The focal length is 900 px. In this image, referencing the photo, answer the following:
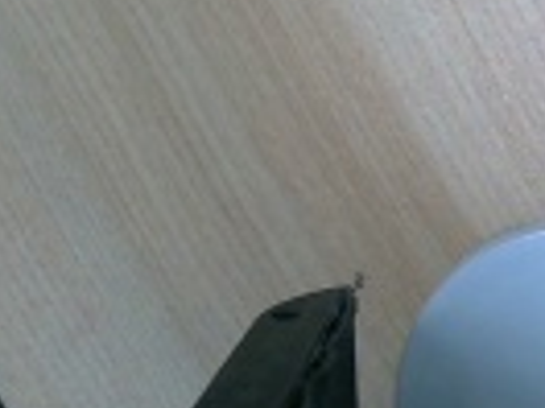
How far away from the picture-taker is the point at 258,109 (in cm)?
15.7

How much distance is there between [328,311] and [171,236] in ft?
0.228

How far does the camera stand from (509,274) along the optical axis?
0.096 metres

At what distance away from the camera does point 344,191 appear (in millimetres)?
153

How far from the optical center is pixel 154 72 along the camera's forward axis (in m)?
0.162

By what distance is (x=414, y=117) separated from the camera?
0.150 meters

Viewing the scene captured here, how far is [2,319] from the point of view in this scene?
0.169 metres

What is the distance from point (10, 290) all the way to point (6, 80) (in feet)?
0.117

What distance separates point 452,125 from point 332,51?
23 millimetres

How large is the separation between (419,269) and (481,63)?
0.117 feet

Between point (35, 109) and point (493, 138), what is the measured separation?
0.078 m

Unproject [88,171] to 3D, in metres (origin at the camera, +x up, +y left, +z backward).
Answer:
(0.005, 0.029, -0.165)

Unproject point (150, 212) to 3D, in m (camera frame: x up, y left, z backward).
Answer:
(-0.002, 0.019, -0.162)

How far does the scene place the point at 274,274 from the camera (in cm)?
15.6

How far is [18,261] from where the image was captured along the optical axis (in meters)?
0.168

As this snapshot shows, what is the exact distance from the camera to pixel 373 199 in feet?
0.498

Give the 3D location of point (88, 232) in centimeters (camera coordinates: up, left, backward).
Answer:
(-0.5, 3.0, -16.5)

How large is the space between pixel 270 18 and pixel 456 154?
1.50 inches
